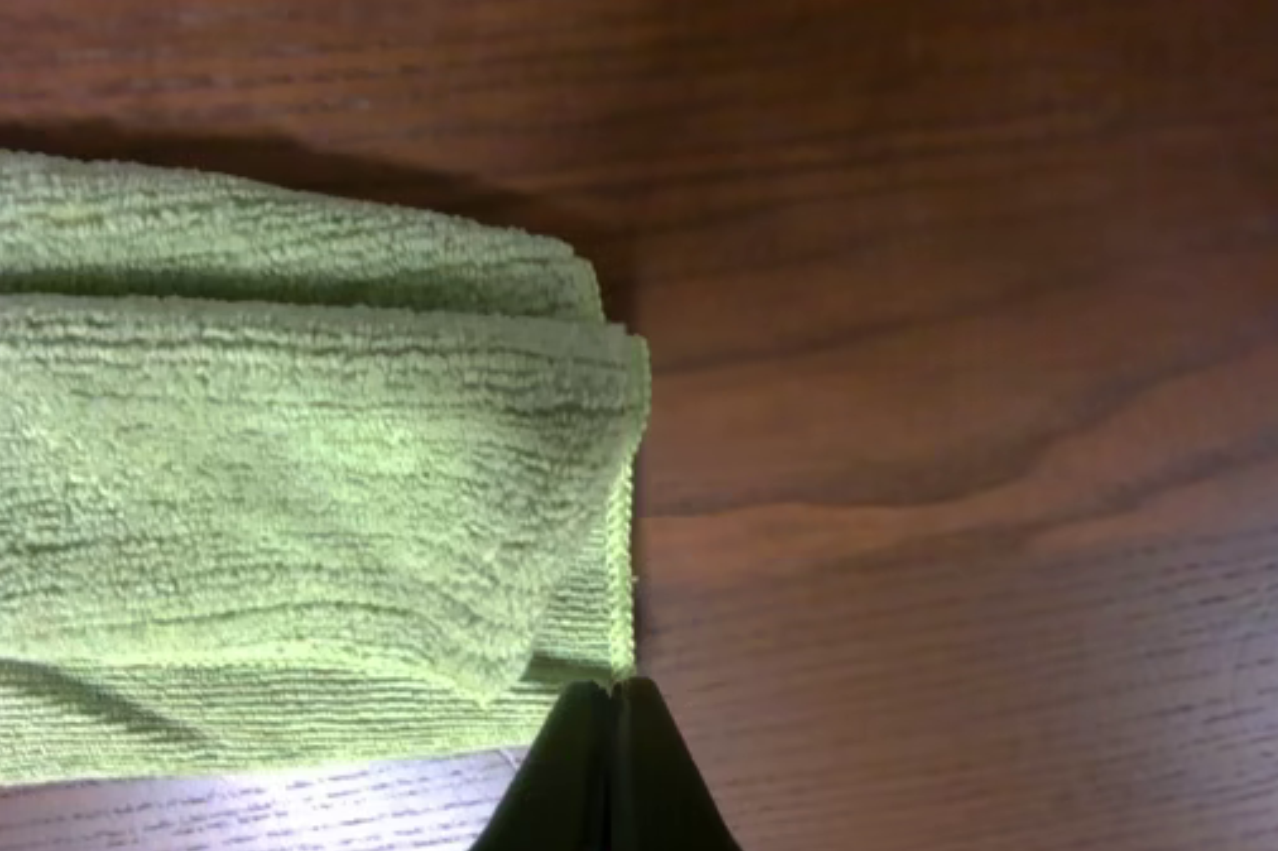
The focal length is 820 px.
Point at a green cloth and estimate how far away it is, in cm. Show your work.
Location: (215, 508)
Edge pixels: (226, 178), (226, 768)
Apparent size = 768 - 178 = 590 px
Real size ≈ 11.3 cm
Distance = focal length × real size / apparent size = 820 × 11.3 / 590 = 15.7 cm
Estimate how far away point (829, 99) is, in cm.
15.8
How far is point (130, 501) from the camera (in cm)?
14.4
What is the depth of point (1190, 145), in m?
0.166
